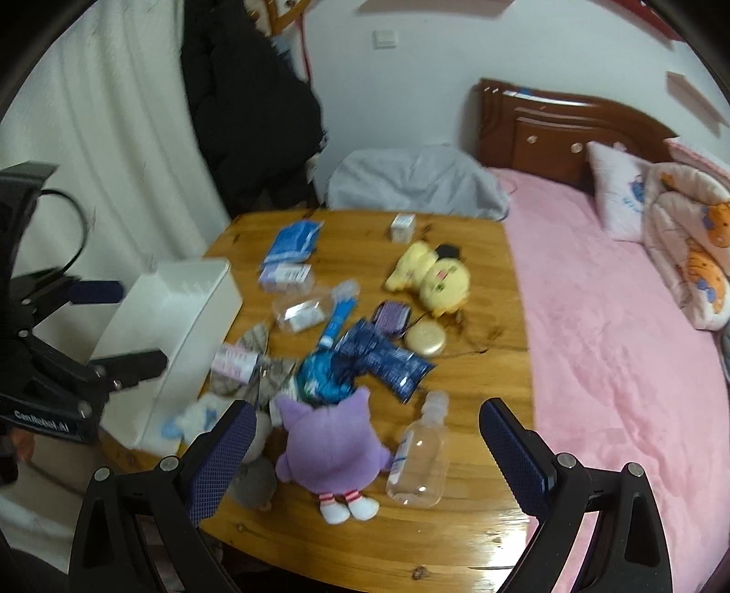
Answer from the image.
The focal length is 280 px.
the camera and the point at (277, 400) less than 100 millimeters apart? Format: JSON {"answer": false}
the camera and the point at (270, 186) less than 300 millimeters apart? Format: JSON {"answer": false}
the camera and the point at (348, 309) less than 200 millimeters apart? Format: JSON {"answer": false}
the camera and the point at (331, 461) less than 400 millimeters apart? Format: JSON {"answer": true}
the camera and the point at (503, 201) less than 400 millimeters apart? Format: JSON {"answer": false}
